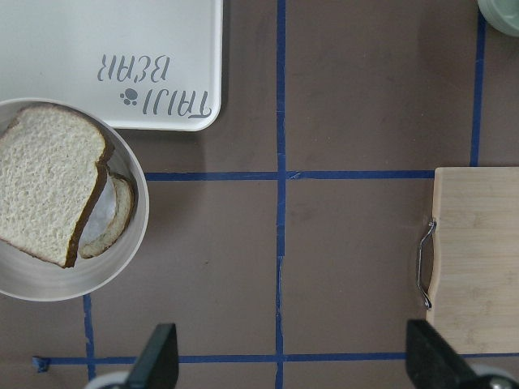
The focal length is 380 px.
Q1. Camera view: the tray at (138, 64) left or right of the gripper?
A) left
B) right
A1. A) left

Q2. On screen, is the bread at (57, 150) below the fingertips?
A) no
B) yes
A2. A) no

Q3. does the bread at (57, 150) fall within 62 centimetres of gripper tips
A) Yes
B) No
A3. A) Yes

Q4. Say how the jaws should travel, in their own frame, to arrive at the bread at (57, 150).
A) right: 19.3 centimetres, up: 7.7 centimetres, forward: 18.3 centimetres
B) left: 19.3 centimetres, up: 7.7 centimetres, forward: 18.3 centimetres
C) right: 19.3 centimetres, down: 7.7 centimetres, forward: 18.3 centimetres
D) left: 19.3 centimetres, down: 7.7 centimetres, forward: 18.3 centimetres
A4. B) left: 19.3 centimetres, up: 7.7 centimetres, forward: 18.3 centimetres

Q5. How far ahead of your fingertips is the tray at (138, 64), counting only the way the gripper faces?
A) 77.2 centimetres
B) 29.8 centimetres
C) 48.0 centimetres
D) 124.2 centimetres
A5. B) 29.8 centimetres

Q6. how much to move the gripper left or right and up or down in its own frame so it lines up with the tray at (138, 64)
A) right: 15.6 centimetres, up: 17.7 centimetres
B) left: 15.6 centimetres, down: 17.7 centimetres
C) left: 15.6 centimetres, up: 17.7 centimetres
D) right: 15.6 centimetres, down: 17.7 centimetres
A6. C) left: 15.6 centimetres, up: 17.7 centimetres

